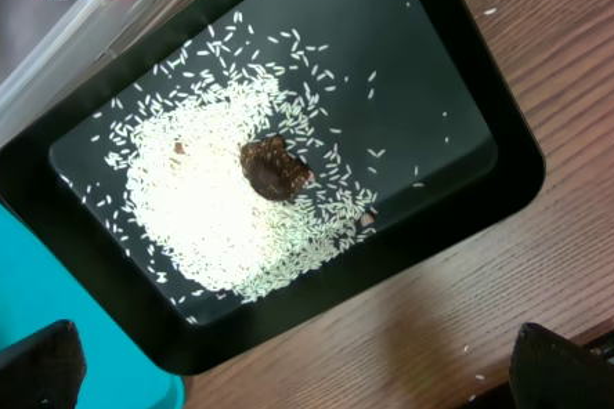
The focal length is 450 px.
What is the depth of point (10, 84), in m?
0.174
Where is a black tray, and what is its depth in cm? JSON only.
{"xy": [481, 172], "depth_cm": 27.8}
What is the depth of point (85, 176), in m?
0.296
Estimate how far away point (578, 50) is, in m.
0.253
